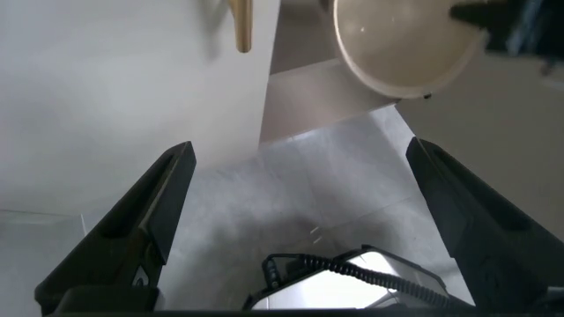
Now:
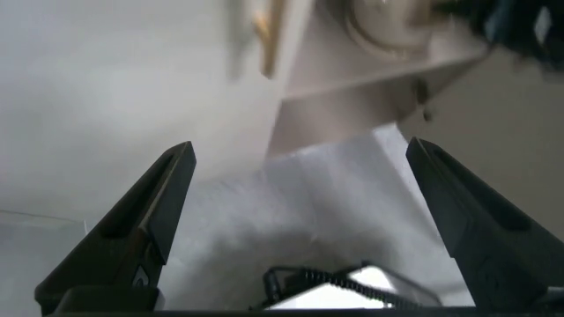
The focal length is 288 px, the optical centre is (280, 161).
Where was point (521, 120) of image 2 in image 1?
[523, 93]
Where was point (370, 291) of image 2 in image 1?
[371, 276]
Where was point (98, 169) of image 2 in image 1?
[81, 163]
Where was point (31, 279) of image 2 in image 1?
[28, 276]
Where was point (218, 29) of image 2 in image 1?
[180, 5]
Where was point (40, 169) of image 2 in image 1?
[18, 166]
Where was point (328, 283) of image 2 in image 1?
[326, 269]
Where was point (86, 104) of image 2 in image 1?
[50, 95]
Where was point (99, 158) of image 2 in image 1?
[79, 153]
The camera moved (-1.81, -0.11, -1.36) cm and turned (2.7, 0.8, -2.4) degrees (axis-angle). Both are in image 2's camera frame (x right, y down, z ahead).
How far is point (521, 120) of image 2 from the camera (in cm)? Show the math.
Same point in image 1: (523, 93)
Lens distortion: small
Without the rotation = (523, 93) rotated by (-2.7, -0.8, 2.4) degrees = (516, 118)
Parallax in x = 516 − 521 = -5 px, too small to triangulate
Depth ≈ 46.2 cm
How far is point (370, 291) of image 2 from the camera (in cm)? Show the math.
Same point in image 1: (371, 276)
Lens distortion: small
Without the rotation = (371, 276) rotated by (-2.7, -0.8, 2.4) degrees = (363, 295)
Parallax in x = 363 − 370 = -7 px, too small to triangulate
Depth ≈ 49.2 cm
